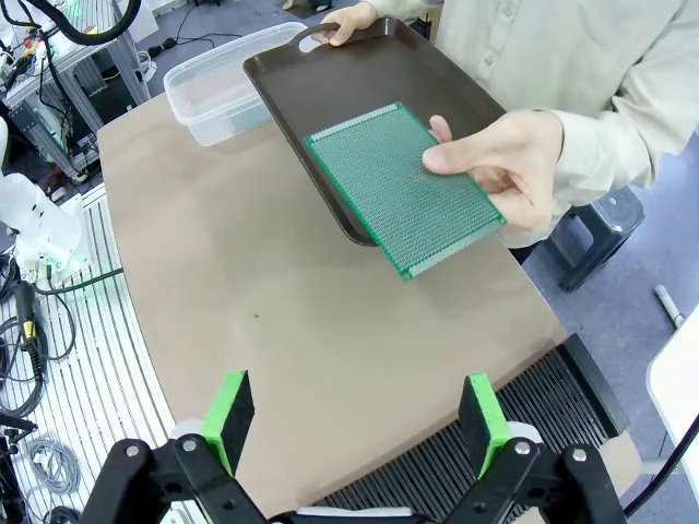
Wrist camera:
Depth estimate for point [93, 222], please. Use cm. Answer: 82.2 cm
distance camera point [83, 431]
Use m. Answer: 0.627 m
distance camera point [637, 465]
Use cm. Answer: 46.8 cm
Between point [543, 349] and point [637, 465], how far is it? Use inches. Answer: 11.1 in
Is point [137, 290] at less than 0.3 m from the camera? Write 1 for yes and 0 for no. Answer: 0
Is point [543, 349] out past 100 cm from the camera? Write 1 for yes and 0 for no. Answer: 0
